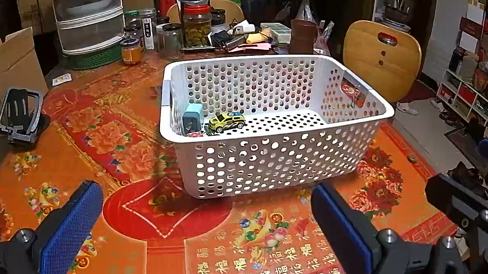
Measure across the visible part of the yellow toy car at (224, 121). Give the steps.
Real size ≈ 6.4 cm
Edge pixels: (208, 126), (243, 116)
Size in the image = √((243 − 208)² + (126 − 116)²) = 36 px
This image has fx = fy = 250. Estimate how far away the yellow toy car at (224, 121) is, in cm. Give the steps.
Depth = focal length × real size ÷ size in the image = 250 × 6.4 ÷ 36 = 44.4 cm
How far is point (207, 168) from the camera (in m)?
0.27
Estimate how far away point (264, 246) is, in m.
0.26
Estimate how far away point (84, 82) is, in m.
0.66
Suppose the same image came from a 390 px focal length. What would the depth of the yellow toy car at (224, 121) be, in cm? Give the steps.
Depth = focal length × real size ÷ size in the image = 390 × 6.4 ÷ 36 = 69.3 cm
